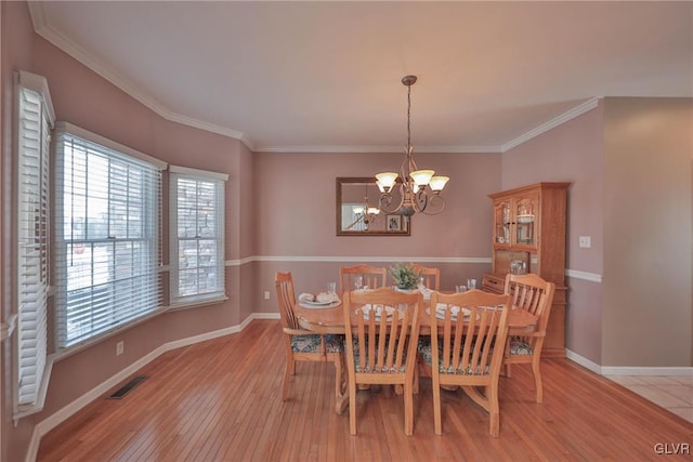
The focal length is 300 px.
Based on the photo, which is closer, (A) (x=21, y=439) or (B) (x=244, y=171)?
(A) (x=21, y=439)

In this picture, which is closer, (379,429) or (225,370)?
(379,429)

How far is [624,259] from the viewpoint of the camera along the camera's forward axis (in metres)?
2.93

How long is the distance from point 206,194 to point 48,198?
181 centimetres

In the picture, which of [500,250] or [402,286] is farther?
[500,250]

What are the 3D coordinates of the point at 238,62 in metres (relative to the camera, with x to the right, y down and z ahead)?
(-0.85, -1.34, 2.36)

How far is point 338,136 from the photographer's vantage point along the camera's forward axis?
4.21 meters

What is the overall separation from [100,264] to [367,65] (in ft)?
9.14

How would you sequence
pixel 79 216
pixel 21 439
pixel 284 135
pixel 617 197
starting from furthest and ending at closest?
pixel 284 135
pixel 617 197
pixel 79 216
pixel 21 439

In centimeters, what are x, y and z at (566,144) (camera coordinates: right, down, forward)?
(252, -99, 341)

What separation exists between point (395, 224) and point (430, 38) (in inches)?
115

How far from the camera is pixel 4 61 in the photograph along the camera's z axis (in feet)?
4.86

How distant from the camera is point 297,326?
2.50m

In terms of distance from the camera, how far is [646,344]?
293 centimetres

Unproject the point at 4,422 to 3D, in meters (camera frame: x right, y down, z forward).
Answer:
(-1.67, 0.94, 1.46)

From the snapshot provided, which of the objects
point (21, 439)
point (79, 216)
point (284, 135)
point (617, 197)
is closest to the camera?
point (21, 439)

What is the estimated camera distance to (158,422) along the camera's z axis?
7.18 feet

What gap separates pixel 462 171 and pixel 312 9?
11.7ft

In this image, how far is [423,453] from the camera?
1884 mm

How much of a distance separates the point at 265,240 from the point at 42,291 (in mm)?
2937

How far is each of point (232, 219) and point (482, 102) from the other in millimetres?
3344

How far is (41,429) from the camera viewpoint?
6.66 feet

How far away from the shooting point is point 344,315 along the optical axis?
1964 millimetres
